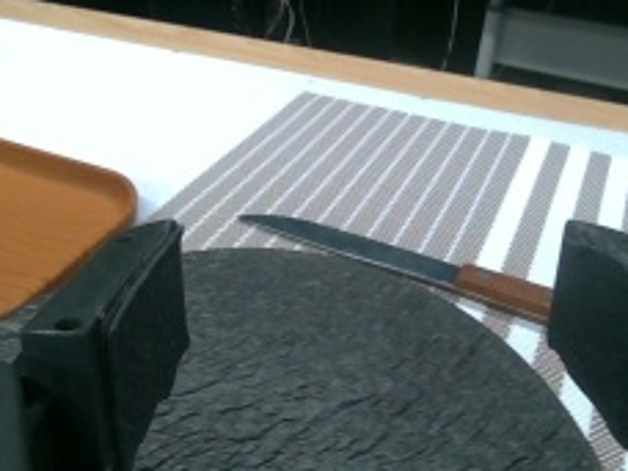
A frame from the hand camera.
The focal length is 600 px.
depth offset pixel 194,235 relative to pixel 163,271 ... 188mm
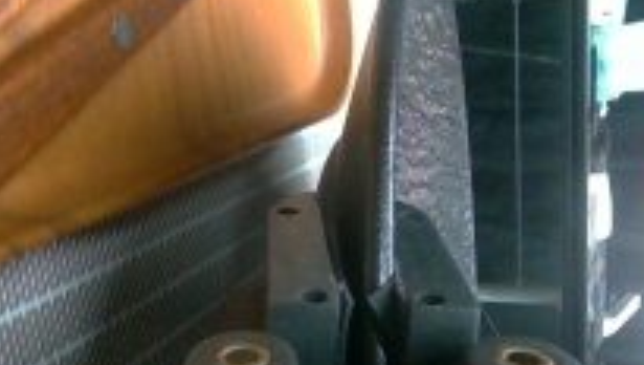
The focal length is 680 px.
depth offset pixel 284,117 relative to pixel 80,70 ... 95mm
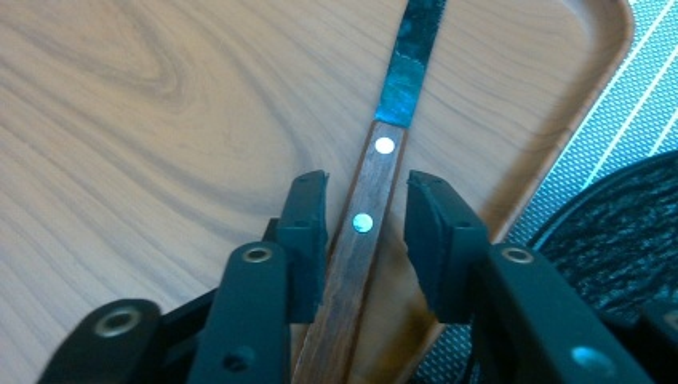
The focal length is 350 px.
depth offset pixel 264,191 relative to pixel 350,309 ... 22mm
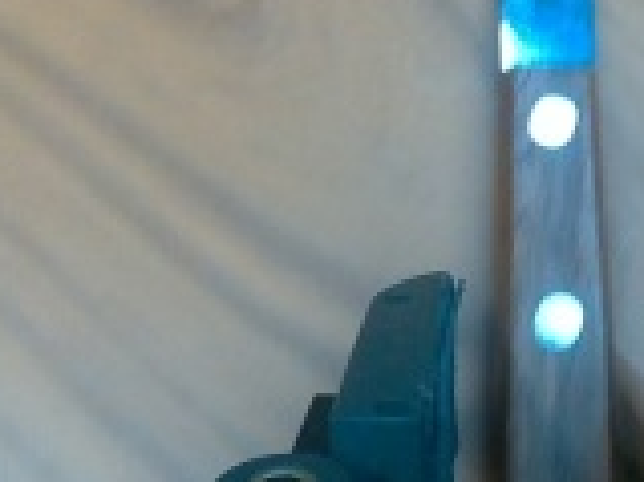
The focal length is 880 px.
depth offset pixel 204,78 relative to pixel 346,427 ... 58mm
